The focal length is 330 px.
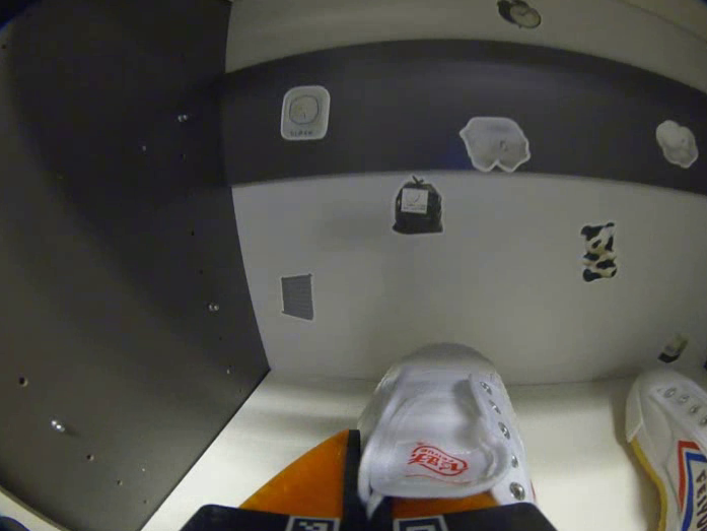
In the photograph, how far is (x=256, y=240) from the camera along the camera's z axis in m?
0.258

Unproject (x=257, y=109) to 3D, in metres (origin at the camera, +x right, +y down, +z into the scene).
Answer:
(-0.074, -0.137, 0.215)

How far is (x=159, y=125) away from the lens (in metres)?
0.163

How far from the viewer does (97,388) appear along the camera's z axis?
11.9 centimetres

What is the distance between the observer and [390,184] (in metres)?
0.217

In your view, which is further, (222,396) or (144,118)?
(222,396)

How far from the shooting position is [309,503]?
0.071 m

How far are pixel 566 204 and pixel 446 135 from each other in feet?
0.330

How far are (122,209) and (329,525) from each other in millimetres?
188

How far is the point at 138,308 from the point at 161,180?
0.091m

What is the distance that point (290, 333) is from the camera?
0.285 m

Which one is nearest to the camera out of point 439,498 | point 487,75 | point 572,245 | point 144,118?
point 439,498

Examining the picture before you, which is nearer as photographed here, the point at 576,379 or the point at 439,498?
the point at 439,498

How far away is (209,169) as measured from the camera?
22.1 cm

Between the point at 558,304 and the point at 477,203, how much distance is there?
11.2 cm

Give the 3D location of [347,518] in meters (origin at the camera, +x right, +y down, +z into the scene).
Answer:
(-0.002, 0.078, 0.063)

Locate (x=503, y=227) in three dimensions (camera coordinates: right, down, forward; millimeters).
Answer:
(105, -31, 208)

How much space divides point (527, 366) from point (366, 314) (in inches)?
6.01

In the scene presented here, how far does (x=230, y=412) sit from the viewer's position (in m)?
0.241

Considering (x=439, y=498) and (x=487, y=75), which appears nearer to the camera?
(x=439, y=498)

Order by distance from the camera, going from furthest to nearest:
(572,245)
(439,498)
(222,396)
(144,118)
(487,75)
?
(222,396) > (572,245) > (487,75) > (144,118) > (439,498)

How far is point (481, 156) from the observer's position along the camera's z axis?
0.640 feet
